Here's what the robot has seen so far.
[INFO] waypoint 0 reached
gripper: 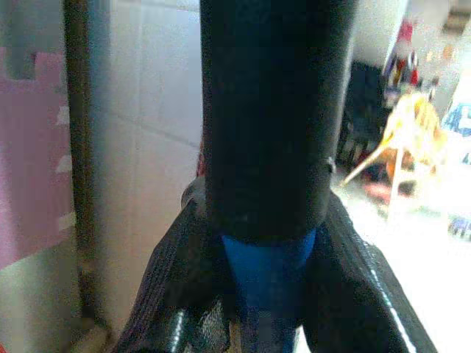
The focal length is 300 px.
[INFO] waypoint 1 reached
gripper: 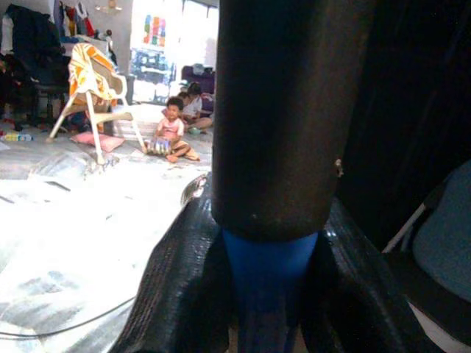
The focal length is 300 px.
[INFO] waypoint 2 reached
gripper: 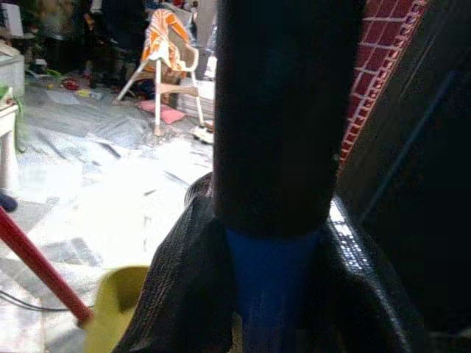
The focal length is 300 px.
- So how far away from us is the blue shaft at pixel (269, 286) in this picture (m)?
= 0.063
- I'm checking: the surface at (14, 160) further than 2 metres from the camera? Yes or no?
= no
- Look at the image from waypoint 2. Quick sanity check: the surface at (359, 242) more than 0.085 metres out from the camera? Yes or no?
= no
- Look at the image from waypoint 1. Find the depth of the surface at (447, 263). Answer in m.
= 0.890
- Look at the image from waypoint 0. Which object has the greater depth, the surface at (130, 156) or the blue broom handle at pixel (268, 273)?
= surface at (130, 156)
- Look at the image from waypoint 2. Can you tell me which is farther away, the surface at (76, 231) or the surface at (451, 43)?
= surface at (76, 231)
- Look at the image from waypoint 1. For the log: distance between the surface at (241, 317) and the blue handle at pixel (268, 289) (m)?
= 0.011
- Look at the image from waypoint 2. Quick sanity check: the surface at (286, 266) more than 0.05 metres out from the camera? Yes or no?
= yes
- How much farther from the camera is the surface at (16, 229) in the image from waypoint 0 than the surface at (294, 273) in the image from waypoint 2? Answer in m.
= 0.530
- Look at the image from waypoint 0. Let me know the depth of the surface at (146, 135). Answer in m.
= 0.629
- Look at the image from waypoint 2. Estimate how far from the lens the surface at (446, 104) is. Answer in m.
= 0.562
